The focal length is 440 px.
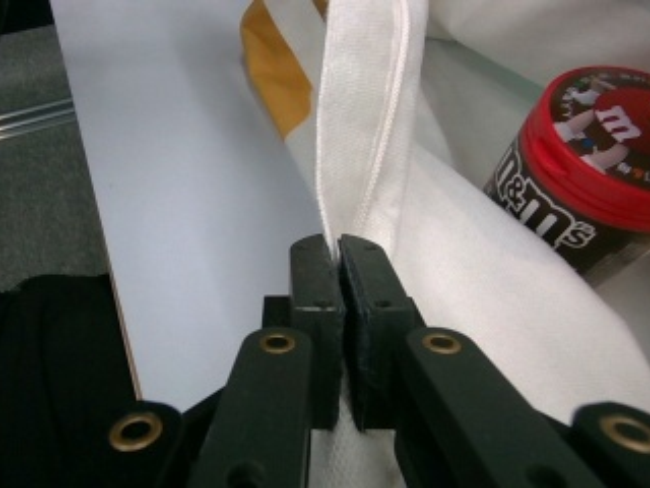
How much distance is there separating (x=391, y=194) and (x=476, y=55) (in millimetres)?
175

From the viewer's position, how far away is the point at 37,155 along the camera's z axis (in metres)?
1.041

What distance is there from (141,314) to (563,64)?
0.230 metres

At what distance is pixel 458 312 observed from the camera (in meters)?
0.127

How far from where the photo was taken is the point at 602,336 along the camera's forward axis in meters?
0.118

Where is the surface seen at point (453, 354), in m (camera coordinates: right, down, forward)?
(0.020, 0.018, 0.071)

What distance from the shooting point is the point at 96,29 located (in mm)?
281

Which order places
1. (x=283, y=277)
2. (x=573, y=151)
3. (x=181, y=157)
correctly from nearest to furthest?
1. (x=573, y=151)
2. (x=283, y=277)
3. (x=181, y=157)

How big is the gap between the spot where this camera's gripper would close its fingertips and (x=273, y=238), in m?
0.100

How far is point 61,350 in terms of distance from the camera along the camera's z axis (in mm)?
264

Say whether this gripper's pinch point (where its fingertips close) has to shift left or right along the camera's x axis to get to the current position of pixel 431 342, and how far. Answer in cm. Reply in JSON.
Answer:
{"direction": "right", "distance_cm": 1.7}

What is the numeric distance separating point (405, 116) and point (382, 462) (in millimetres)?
98

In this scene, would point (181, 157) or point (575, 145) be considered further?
point (181, 157)

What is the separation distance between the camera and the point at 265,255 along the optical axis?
0.666 feet

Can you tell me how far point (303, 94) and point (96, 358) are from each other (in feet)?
0.671

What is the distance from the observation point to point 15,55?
1208mm

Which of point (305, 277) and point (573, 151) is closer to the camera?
point (305, 277)

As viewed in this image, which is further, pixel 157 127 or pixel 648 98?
pixel 157 127

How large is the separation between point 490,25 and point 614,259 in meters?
0.132

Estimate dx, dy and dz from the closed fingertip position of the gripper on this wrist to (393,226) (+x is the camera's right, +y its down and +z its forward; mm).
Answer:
(20, -14, 27)

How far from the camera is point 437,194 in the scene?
165mm

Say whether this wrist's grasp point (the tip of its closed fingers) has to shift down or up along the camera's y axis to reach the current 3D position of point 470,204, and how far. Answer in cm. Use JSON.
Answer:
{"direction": "up", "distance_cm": 2.3}

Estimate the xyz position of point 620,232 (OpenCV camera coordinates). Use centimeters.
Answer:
(9.8, -0.4, 15.4)

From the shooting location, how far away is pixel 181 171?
22.4cm

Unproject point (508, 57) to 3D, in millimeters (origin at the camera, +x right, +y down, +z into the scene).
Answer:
(95, -97, 236)

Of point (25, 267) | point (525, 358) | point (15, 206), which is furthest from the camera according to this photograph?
point (15, 206)

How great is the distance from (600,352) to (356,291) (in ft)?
0.233
